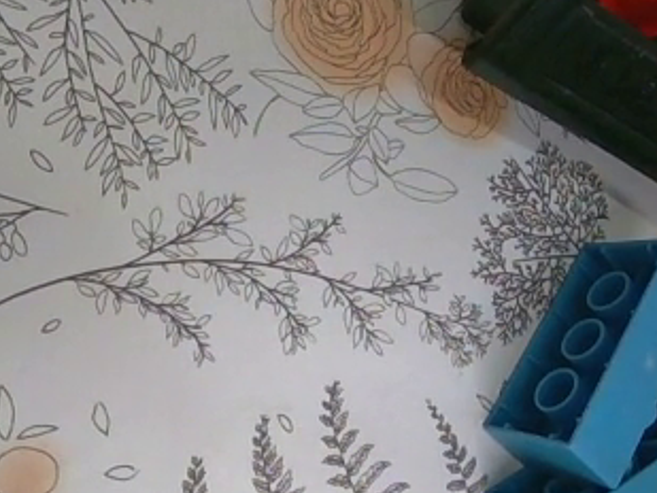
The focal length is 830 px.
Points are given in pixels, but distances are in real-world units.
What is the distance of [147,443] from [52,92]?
0.252 ft

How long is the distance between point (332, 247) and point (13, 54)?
84 millimetres

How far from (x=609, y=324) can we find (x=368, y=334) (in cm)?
6.5

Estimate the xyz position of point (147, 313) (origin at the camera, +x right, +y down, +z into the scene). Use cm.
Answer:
(-3.9, 1.4, 17.8)

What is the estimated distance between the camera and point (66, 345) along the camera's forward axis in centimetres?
17.0

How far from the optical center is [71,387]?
17.0 cm

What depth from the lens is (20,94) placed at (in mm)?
167

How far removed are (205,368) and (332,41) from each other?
8.5 cm

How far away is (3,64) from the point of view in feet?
0.54

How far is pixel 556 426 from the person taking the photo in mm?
213

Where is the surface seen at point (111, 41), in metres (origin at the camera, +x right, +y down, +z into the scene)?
(-0.047, -0.045, 0.177)

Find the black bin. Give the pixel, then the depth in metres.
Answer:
(643, 83), 0.201 metres

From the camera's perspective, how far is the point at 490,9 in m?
0.20

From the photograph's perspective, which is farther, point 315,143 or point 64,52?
point 315,143

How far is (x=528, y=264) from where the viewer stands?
0.762 ft

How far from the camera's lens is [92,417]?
0.564 ft

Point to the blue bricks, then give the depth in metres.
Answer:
(611, 413), 0.202 metres

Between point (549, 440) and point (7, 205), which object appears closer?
point (7, 205)
